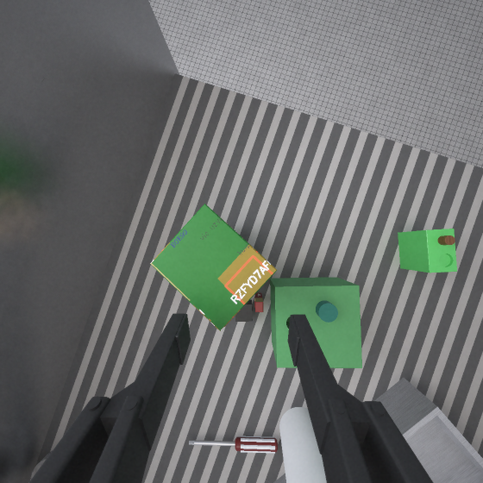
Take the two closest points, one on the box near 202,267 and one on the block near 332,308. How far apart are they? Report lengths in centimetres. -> 3.7cm.
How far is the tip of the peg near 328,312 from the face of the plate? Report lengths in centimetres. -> 1.3cm.
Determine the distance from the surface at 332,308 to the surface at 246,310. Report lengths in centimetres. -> 13.6cm.
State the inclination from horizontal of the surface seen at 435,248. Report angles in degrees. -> 1°.
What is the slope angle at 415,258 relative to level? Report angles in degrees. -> 90°.
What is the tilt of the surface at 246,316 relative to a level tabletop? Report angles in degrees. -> 0°.
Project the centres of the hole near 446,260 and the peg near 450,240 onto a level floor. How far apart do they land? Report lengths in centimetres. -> 3.0cm.
